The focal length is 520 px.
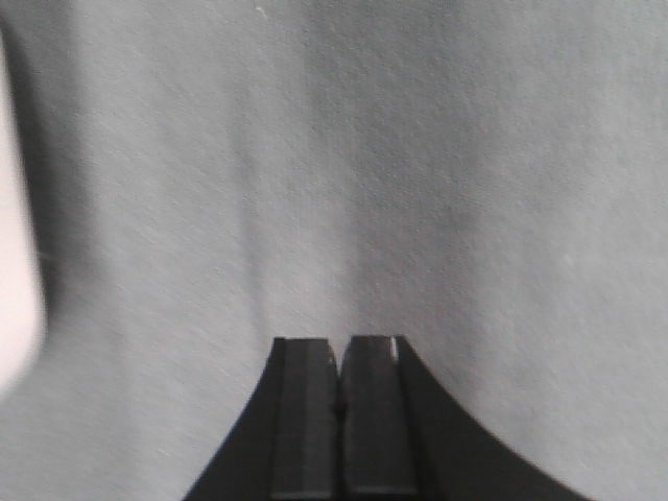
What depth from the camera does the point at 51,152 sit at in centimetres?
21.2

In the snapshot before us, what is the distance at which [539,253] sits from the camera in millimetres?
203

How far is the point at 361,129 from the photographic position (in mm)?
204

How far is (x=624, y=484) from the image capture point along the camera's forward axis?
0.210 m

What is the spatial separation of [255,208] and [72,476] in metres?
0.148

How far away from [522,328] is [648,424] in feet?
0.207

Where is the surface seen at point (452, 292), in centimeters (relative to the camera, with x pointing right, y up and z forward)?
(4.8, -2.5, 20.8)

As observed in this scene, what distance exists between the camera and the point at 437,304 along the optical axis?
0.210 metres

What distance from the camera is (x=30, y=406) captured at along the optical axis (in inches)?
9.02

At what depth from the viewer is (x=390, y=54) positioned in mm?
199

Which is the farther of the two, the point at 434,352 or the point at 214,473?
the point at 434,352

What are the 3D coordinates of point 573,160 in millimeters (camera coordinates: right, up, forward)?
(91, 26, 197)

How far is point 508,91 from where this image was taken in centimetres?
19.6

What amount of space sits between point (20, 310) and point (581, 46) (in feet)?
0.783

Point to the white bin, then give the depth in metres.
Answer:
(16, 303), 0.210 metres

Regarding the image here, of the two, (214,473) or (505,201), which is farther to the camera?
(505,201)

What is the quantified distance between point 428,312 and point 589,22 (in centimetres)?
12.3
